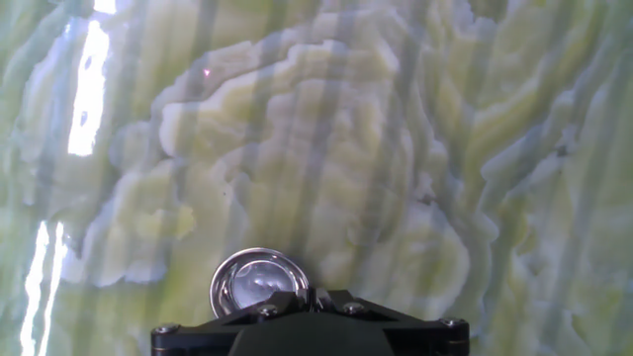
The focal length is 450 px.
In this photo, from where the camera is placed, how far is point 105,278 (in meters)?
0.28

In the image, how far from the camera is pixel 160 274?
0.28 metres

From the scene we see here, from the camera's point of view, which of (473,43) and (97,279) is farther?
(97,279)

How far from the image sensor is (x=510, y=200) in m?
0.26

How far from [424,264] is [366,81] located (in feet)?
0.38

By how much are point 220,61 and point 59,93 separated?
0.10 meters

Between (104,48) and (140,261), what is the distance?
0.13 m

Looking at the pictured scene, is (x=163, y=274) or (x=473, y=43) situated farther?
(x=163, y=274)

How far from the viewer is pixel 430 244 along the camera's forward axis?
269mm

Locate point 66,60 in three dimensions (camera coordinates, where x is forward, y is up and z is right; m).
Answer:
(0.267, 0.067, -0.150)

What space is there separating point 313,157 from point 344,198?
3.1cm

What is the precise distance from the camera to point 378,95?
10.29 inches

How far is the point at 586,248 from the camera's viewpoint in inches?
10.42

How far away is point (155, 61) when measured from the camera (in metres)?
0.27

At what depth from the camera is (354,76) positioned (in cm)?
26.1

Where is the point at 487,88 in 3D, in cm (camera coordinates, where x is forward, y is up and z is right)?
(25.8, 4.9, 9.7)

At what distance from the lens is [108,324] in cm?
28.2

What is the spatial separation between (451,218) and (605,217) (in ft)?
0.29

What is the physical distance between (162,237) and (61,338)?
94 mm

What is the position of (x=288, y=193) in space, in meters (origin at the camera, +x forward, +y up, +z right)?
(0.269, -0.012, -0.019)
